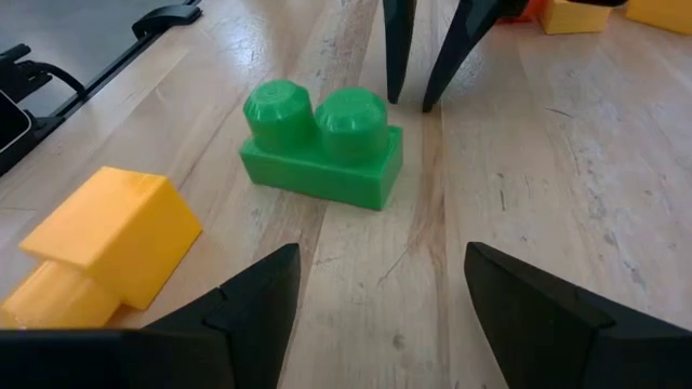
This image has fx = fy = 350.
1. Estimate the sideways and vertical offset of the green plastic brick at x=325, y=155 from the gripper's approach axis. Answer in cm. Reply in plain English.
To line the gripper up with the green plastic brick at x=325, y=155 in its own frame, it should move 1.9 cm left and 2.3 cm up.
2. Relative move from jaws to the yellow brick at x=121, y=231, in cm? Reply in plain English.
Move the gripper 8.2 cm left, 0.7 cm up and 0.3 cm forward.
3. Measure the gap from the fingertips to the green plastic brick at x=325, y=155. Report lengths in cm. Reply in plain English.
The green plastic brick at x=325, y=155 is 4.8 cm away.
